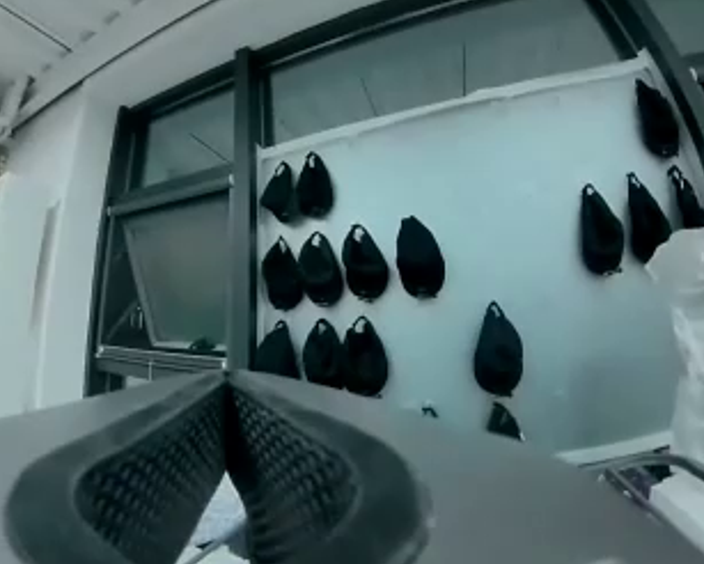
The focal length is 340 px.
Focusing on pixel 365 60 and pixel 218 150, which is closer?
pixel 365 60

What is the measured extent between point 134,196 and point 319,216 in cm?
102.5

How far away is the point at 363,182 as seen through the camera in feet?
4.331

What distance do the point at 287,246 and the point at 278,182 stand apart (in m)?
0.264

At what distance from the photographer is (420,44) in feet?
4.579

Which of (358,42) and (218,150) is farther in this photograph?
(218,150)

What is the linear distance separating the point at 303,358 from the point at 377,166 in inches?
29.95

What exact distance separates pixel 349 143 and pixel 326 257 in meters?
0.485

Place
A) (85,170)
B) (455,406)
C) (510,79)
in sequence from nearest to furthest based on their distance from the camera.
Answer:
(455,406) → (510,79) → (85,170)

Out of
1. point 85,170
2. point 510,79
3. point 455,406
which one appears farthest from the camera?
point 85,170

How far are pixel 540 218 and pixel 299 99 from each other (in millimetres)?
1167

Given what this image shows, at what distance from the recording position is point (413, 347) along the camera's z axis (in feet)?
4.012

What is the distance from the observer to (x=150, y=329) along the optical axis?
68.21 inches

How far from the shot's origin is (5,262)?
1.024 meters

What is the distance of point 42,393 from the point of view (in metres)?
1.195

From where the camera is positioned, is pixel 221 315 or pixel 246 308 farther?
pixel 221 315

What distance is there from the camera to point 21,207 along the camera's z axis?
42.66 inches

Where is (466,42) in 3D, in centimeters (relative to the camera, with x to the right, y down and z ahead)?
(57.2, -99.7, 134.1)

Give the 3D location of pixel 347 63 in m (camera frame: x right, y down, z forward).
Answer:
(0.034, -1.034, 1.484)

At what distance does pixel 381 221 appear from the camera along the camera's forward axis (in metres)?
1.288

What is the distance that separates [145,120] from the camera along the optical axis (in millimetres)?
1774

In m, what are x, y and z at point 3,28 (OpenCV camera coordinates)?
(-1.946, -1.436, 0.961)

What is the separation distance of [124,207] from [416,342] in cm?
153.0
